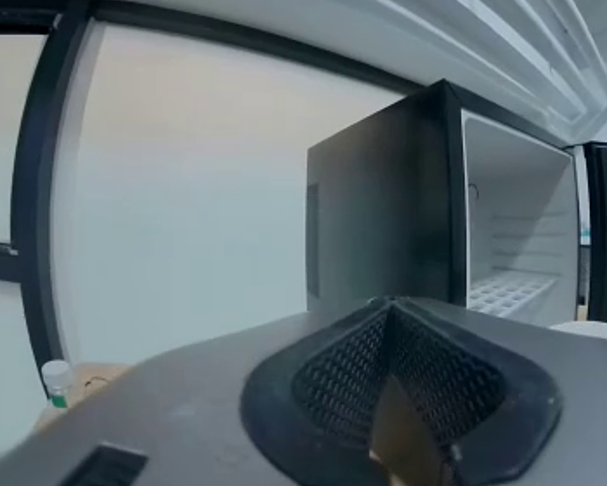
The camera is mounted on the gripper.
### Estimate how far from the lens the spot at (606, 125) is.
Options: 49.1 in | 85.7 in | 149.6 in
49.1 in

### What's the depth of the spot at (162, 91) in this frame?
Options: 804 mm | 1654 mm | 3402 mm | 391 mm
804 mm

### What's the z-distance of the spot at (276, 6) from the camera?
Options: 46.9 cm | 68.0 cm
68.0 cm

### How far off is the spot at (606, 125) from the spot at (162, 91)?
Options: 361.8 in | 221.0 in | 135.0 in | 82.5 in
135.0 in

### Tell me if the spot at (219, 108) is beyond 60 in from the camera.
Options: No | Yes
No

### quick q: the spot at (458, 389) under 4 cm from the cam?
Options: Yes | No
No

